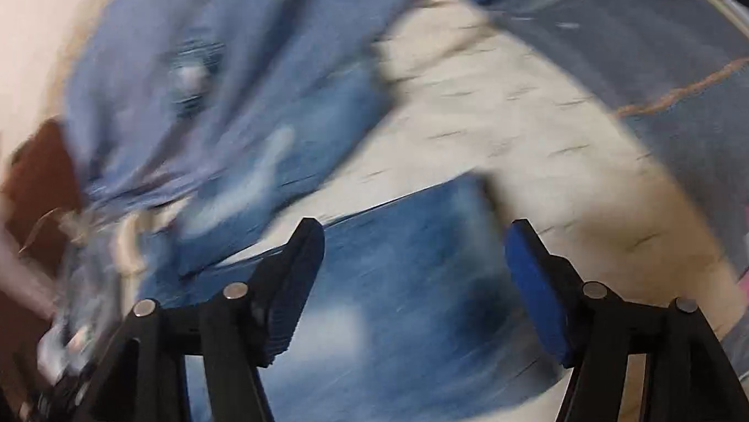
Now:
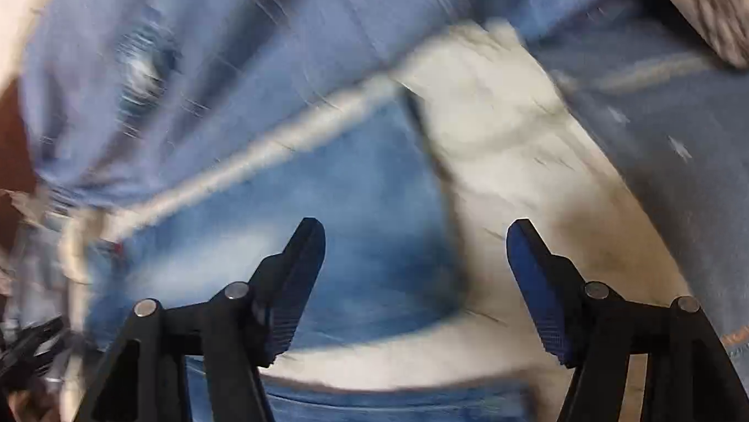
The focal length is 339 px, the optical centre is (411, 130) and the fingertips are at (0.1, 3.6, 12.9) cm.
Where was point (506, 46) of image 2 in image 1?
[456, 2]
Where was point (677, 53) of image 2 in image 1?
out of view
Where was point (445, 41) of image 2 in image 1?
[416, 9]
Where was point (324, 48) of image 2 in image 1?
[336, 29]
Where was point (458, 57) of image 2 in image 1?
[423, 14]
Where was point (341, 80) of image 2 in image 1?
[351, 48]
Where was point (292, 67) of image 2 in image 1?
[314, 47]
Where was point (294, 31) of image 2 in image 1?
[314, 23]
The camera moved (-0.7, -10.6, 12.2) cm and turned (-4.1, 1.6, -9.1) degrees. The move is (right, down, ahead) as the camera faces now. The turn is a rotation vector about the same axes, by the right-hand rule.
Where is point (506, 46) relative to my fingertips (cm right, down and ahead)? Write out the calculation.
In image 1: (456, 2)
Lens distortion: too large to triangulate
Depth by eye ~ 23.9 cm
Right of the camera ~ 7.1 cm
Down from the camera ~ -6.2 cm
Offset = (right, down, depth) - fingertips = (7.1, -6.2, 23.9) - (0.1, 3.6, 12.9) = (7.0, -9.8, 11.0) cm
Between the fingers? no
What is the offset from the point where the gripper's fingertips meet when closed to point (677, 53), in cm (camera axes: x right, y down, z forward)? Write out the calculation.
In image 1: out of view, so can't triangulate
Depth by eye ~ 21.7 cm
Right of the camera ~ 22.5 cm
Down from the camera ~ -6.6 cm
Offset = (right, down, depth) - fingertips = (22.5, -6.6, 21.7) - (0.1, 3.6, 12.9) = (22.4, -10.2, 8.8) cm
Between the fingers? no
